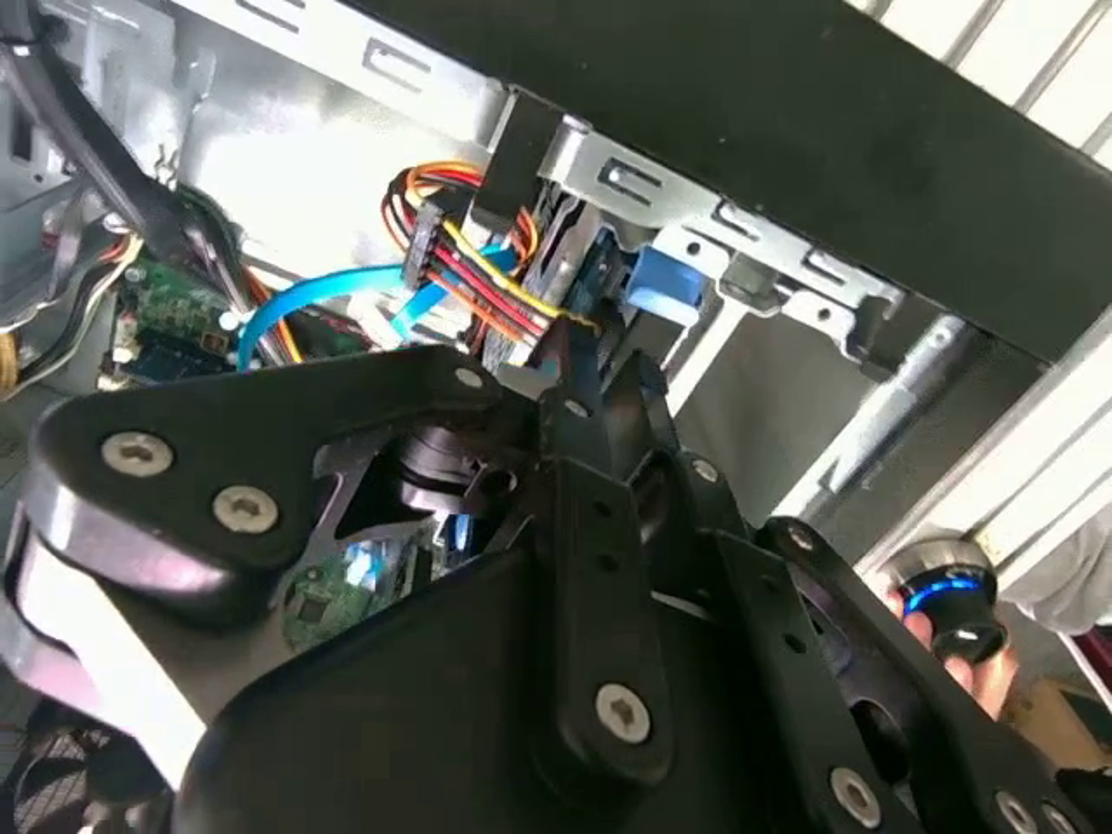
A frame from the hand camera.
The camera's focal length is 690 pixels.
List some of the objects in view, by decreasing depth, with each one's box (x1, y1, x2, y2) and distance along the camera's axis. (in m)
1. cardboard box: [1003, 678, 1112, 770], 1.718 m
2. green circuit board: [283, 558, 374, 652], 0.414 m
3. green circuit board: [123, 261, 231, 354], 0.305 m
4. multicolored wire bundle: [0, 235, 142, 403], 0.284 m
5. multicolored wire bundle: [177, 184, 304, 363], 0.248 m
6. multicolored wire bundle: [381, 162, 589, 349], 0.160 m

